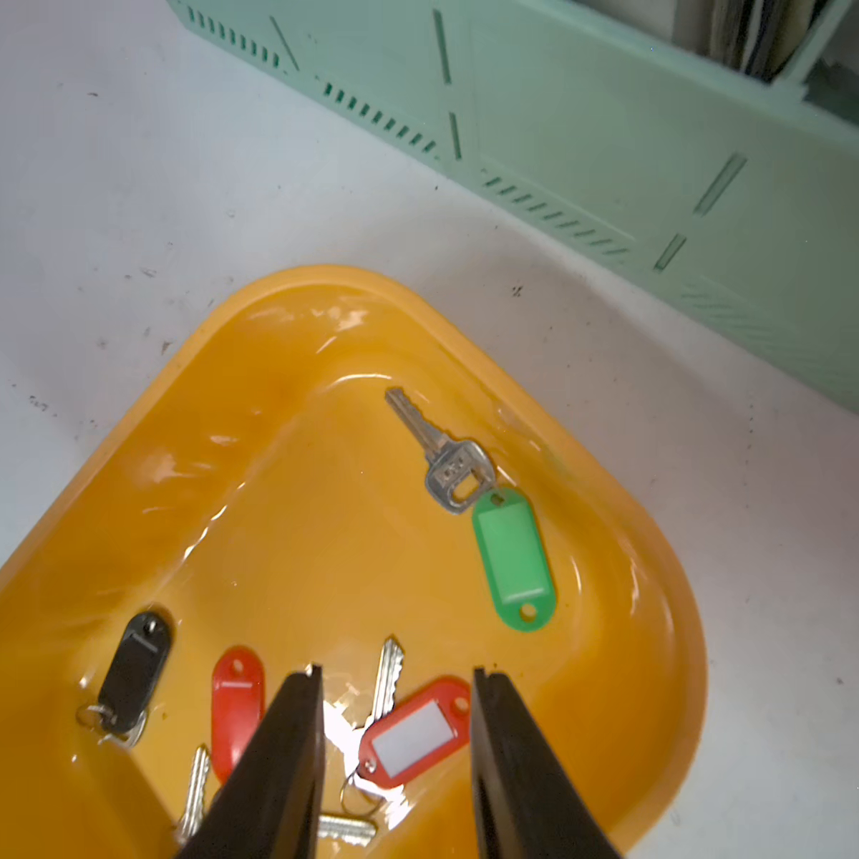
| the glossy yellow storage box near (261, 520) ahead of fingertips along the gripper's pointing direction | 10.4 centimeters |
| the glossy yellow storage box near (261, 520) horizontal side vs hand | left |
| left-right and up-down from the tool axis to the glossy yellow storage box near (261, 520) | 6.3 centimeters to the left, 3.6 centimeters down |
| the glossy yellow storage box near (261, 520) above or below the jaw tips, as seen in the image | above |
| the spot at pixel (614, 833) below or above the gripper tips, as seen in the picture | below |
